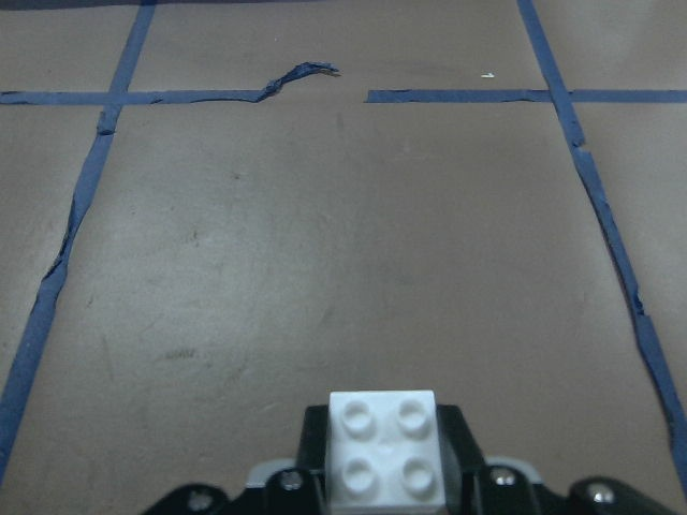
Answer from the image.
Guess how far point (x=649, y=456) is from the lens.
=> I'd say 175 mm.
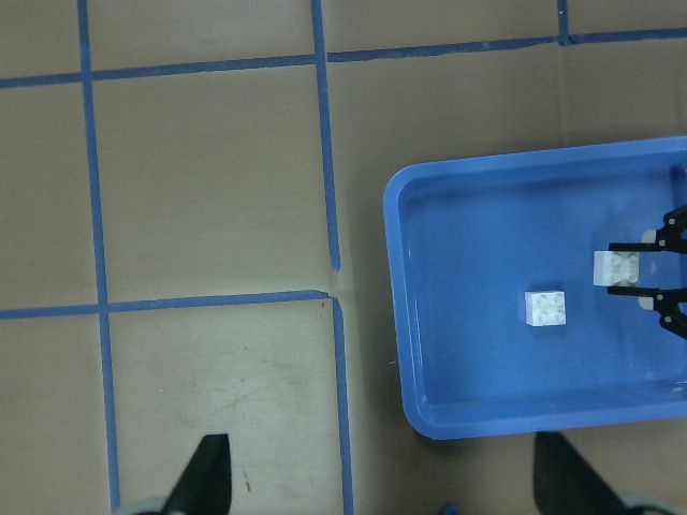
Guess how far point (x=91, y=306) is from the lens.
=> I'd say 517 mm.
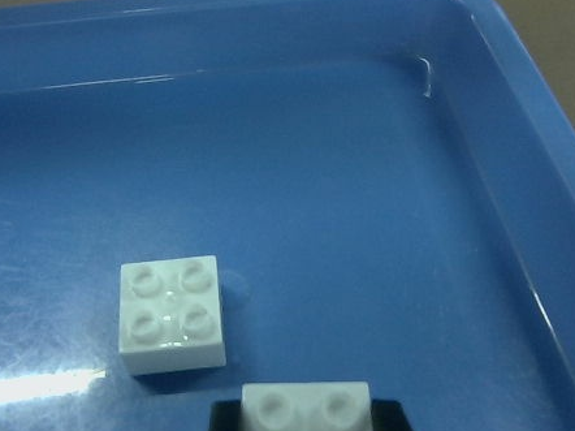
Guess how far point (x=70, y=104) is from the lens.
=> I'd say 270 mm.
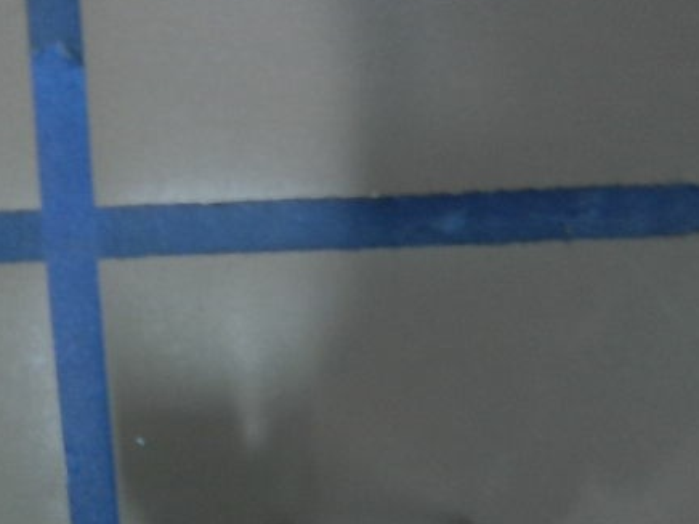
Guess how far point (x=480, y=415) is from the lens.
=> I'd say 157 mm.
